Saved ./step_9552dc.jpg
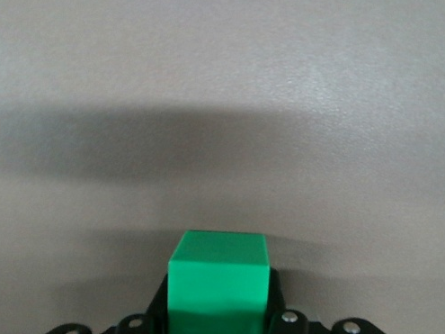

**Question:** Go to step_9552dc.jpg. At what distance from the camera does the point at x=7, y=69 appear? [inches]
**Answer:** about 5.9 inches

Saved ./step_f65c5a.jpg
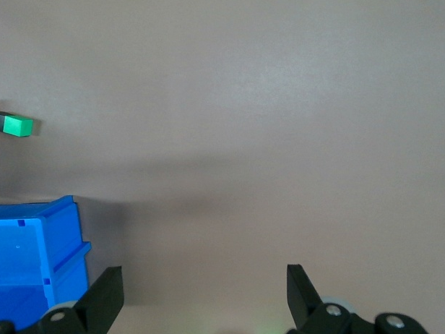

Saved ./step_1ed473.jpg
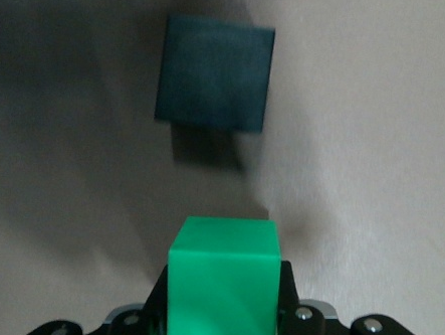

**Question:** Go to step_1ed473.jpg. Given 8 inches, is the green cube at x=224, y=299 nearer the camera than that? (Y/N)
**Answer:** Y

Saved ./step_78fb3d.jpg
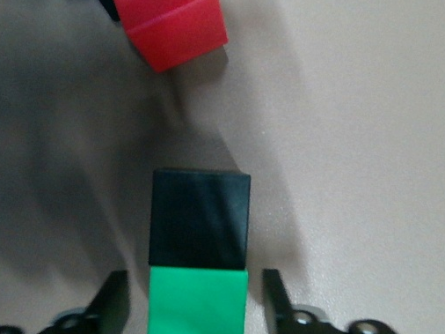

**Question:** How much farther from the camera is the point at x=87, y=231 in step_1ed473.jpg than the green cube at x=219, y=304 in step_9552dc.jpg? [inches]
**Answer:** 1.7 inches

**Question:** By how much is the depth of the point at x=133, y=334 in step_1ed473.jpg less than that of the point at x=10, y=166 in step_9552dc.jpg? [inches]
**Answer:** 1.7 inches

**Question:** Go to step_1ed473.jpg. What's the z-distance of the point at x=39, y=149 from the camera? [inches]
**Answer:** about 6.4 inches

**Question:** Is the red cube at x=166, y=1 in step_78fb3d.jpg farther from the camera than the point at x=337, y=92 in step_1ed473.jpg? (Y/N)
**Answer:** N

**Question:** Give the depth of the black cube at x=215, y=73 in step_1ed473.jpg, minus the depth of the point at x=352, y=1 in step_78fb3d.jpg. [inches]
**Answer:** -1.6 inches

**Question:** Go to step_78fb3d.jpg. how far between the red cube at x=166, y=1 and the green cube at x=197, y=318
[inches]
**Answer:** about 4.2 inches

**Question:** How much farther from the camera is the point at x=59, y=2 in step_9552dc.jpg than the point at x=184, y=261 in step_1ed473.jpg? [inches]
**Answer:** 1.0 inches

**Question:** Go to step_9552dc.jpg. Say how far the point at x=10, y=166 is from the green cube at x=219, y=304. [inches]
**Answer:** about 4.3 inches

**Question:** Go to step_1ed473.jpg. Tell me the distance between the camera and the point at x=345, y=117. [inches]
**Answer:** about 6.2 inches

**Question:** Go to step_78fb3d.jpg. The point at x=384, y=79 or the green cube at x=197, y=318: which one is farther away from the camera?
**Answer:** the point at x=384, y=79

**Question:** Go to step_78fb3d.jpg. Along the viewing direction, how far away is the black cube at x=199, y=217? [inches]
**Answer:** about 4.5 inches

